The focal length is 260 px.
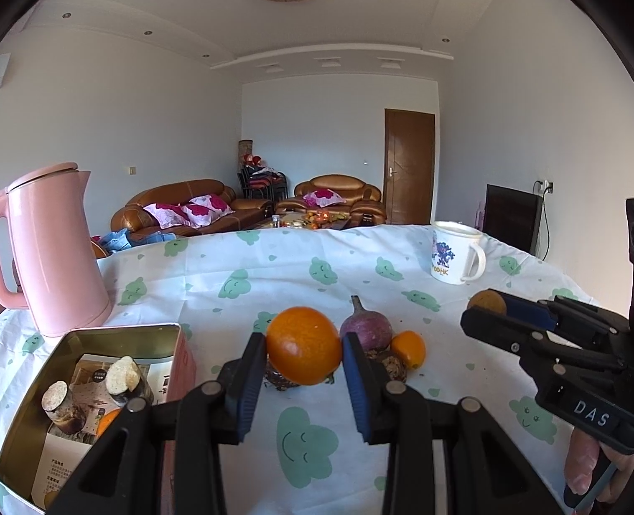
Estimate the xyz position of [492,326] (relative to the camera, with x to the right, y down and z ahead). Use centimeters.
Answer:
(9.5, 3.5, 11.0)

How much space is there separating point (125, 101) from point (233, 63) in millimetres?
1948

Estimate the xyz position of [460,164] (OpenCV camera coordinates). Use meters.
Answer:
(1.988, -1.314, 2.976)

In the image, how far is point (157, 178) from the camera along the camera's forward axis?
2559 mm

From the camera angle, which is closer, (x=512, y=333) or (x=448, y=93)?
(x=512, y=333)

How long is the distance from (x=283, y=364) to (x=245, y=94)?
5208 mm

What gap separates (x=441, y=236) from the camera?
1.310 feet

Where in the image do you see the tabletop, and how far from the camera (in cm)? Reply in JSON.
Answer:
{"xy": [457, 365], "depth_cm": 21.8}

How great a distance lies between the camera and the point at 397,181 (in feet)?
13.393

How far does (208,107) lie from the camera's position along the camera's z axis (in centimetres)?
323.3

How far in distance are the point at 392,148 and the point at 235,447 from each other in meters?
4.481

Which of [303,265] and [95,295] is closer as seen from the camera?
[95,295]

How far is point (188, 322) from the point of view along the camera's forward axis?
0.279 m

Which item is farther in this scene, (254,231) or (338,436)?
(254,231)

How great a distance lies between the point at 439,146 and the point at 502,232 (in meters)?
2.957

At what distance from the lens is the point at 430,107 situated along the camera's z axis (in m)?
3.541

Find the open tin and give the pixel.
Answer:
(81,338)

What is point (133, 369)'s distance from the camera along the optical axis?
0.146 m

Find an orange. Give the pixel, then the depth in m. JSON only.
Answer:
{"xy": [303, 351], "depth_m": 0.105}

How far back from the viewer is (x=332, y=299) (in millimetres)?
346
